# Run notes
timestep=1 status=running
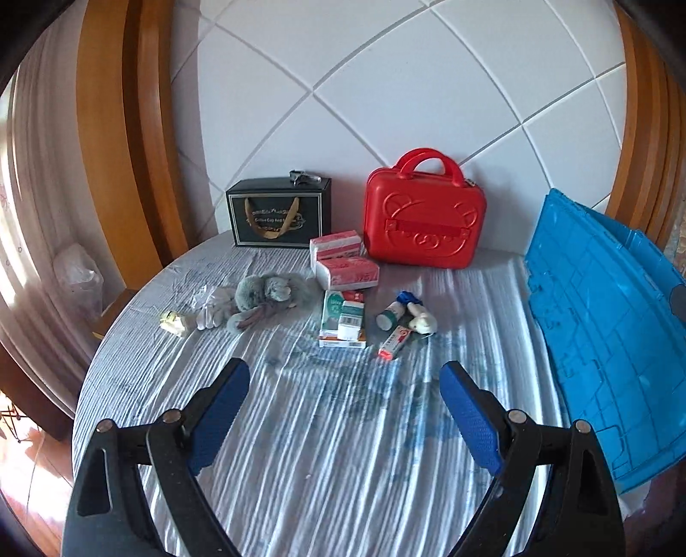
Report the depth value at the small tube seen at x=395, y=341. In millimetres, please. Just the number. 474
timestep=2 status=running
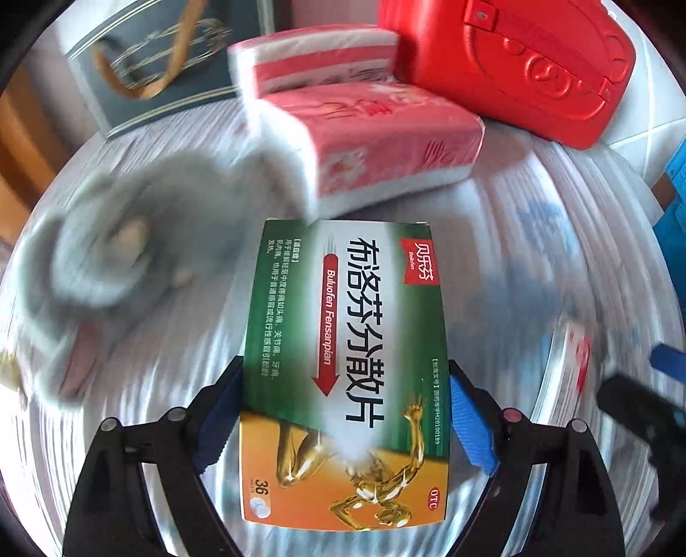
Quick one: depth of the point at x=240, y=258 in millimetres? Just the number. 133
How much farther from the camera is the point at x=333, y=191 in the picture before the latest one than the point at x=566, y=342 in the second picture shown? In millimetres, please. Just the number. 625
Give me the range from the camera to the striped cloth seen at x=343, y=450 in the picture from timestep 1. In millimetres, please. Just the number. 330
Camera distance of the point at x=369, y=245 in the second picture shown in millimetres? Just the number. 115
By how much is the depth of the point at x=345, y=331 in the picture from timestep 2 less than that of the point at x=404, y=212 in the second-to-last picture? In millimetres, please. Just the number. 478
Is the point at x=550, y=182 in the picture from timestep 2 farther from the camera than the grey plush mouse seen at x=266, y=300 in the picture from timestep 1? No
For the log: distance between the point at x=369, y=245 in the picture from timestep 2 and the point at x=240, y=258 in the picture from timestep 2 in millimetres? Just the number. 69
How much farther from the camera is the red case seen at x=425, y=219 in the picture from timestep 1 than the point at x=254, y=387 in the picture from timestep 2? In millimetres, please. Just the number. 491
